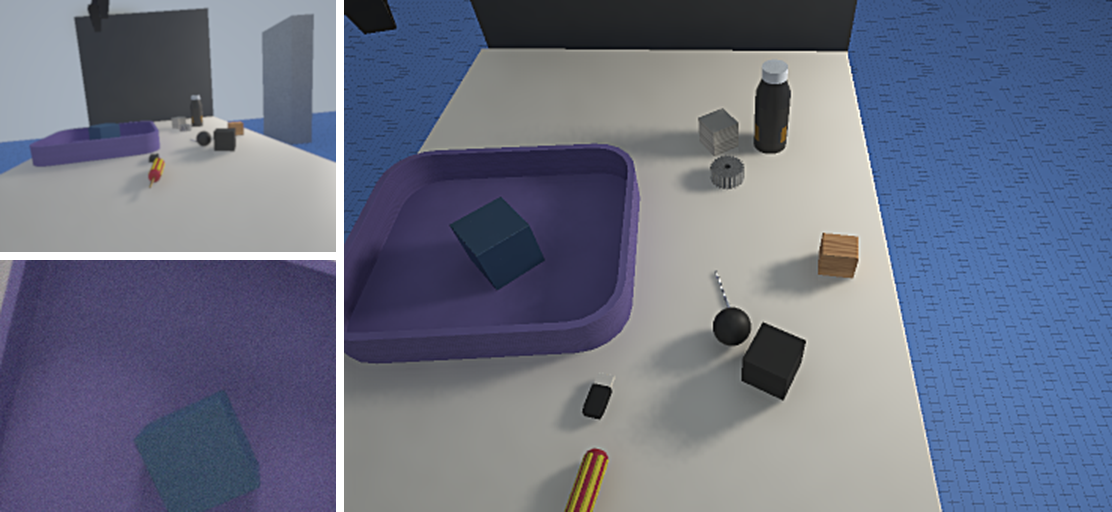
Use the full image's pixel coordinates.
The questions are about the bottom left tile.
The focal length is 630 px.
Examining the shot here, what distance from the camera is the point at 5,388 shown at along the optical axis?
1.375 feet

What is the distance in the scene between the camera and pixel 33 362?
43.7 cm

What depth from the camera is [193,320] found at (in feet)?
1.38

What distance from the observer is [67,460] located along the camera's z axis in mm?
442

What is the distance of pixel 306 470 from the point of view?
1.380 ft

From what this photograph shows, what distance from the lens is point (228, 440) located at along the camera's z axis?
368 mm
